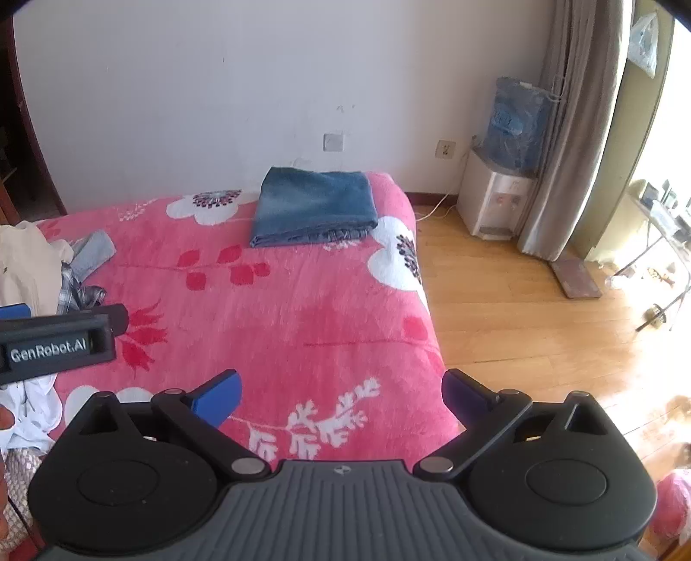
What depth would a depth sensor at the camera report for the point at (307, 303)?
The camera is 45.5 centimeters from the point at (307, 303).
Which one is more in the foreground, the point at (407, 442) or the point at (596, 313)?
The point at (407, 442) is closest.
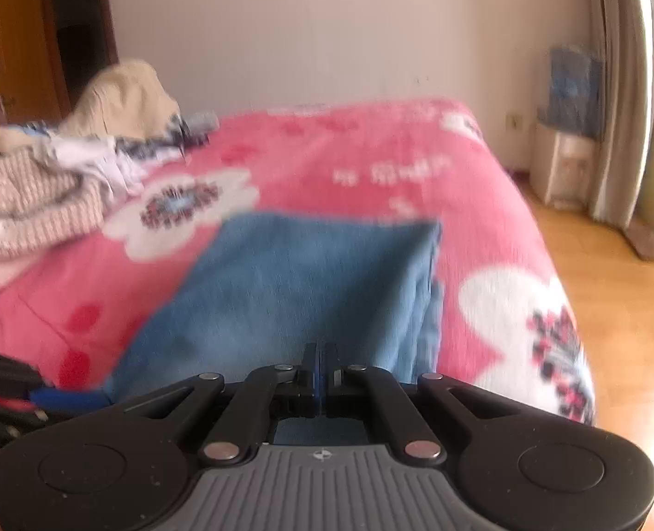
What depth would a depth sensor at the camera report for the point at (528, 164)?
The camera is 142.1 centimeters from the point at (528, 164).
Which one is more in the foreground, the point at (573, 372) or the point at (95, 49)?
The point at (573, 372) is closest.
